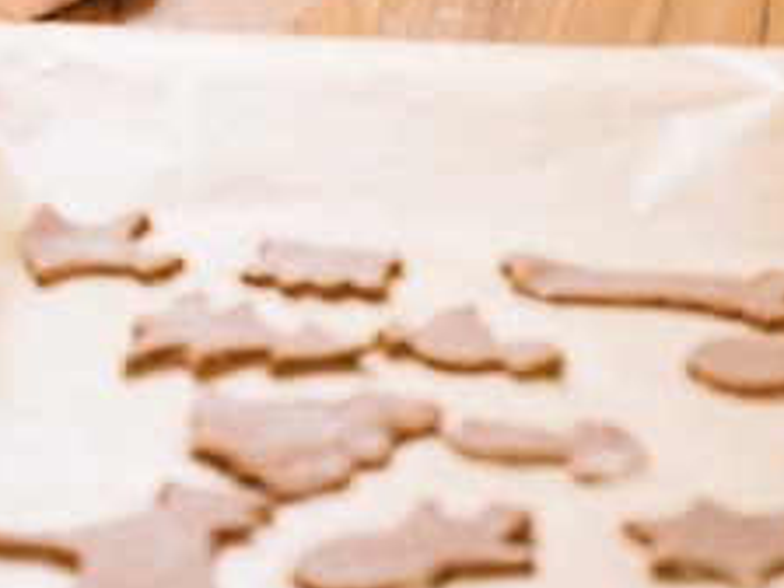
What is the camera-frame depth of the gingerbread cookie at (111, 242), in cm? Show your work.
Edges: (23, 261), (181, 257)
Physical size parallel to the image plane ≈ 5.8 cm
Size in pixels = √((181 - 23)² + (261 - 257)²) = 158 px
Focal length ≈ 2800 px
Distance from the camera = focal length · physical size / size in pixels = 2800 · 5.8 / 158 = 102.8 cm
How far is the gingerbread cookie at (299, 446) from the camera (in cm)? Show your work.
Edges: (190, 424), (438, 426)
Physical size parallel to the image plane ≈ 8.2 cm
Size in pixels = √((438 - 190)² + (426 - 424)²) = 248 px
Distance from the camera = focal length · physical size / size in pixels = 2800 · 8.2 / 248 = 92.6 cm
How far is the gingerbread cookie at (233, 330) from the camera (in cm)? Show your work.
Edges: (131, 333), (372, 339)
Physical size parallel to the image plane ≈ 8.4 cm
Size in pixels = √((372 - 131)² + (339 - 333)²) = 241 px
Distance from the camera = focal length · physical size / size in pixels = 2800 · 8.4 / 241 = 97.6 cm
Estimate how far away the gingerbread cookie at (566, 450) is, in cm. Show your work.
Edges: (451, 447), (642, 451)
Physical size parallel to the image plane ≈ 6.2 cm
Size in pixels = √((642 - 451)² + (451 - 447)²) = 191 px
Distance from the camera = focal length · physical size / size in pixels = 2800 · 6.2 / 191 = 90.9 cm
